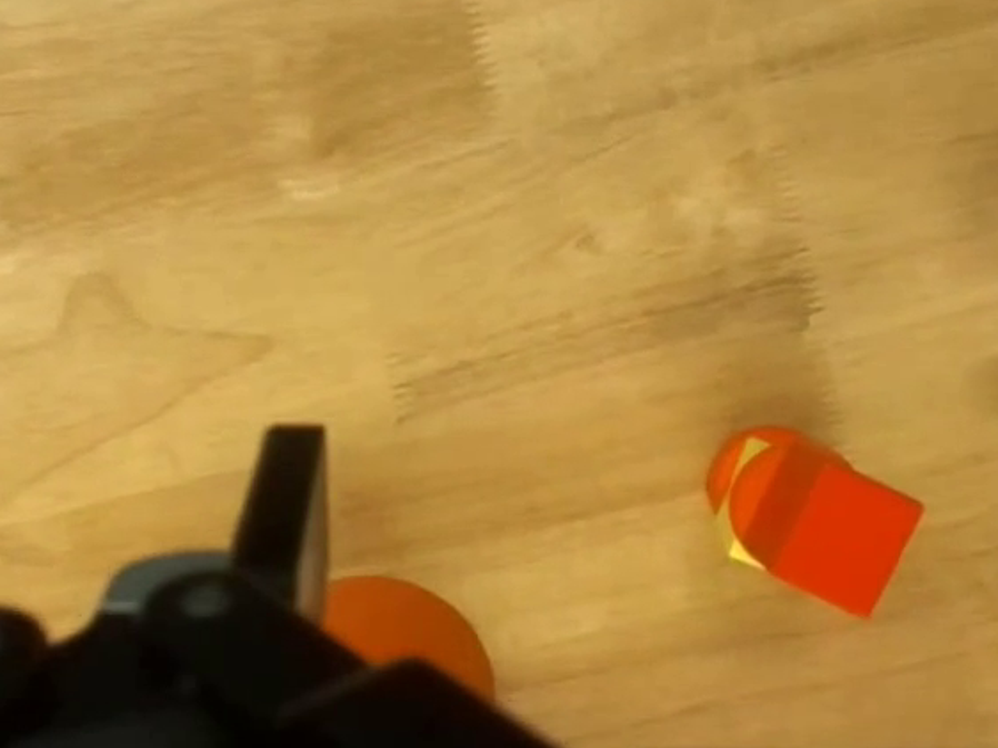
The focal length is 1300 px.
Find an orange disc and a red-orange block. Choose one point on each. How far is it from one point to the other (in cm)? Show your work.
Orange disc: pixel (388, 617), depth ~ 38.2 cm
Red-orange block: pixel (814, 519), depth ~ 32.1 cm
Offset across the image ~ 11.3 cm
Depth offset = 38.2 - 32.1 = 6.1 cm
Total distance = sqrt(offset across the image**2 + depth offset**2) = sqrt(11.3**2 + 6.1**2) = 12.8 cm
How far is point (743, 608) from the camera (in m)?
0.407
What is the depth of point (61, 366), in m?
0.408
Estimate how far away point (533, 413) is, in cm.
40.5
